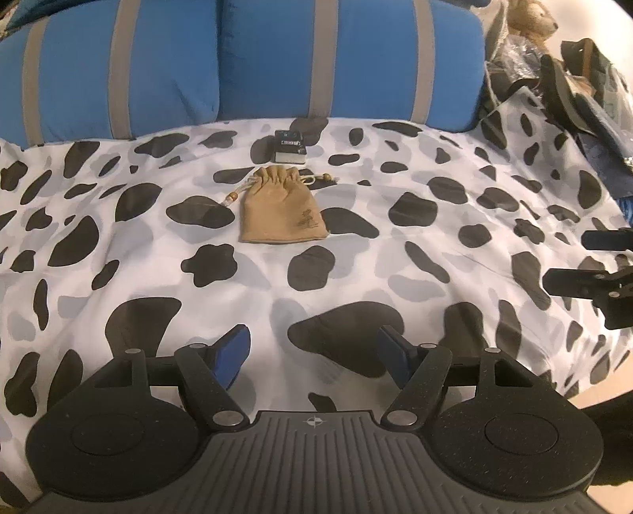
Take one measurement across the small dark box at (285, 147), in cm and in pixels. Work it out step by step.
Physical span ≈ 5.0 cm
Endpoints: (274, 146), (306, 149)
Span in pixels = √((306 − 274)² + (149 − 146)²) = 32 px
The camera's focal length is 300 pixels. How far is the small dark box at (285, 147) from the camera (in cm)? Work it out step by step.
Depth = focal length × physical span / span in pixels = 300 × 5.0 / 32 = 46.9 cm
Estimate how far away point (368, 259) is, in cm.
31.9
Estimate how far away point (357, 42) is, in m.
0.438
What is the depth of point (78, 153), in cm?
39.4
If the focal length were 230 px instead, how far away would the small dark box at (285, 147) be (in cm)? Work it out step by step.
Depth = focal length × physical span / span in pixels = 230 × 5.0 / 32 = 35.9 cm
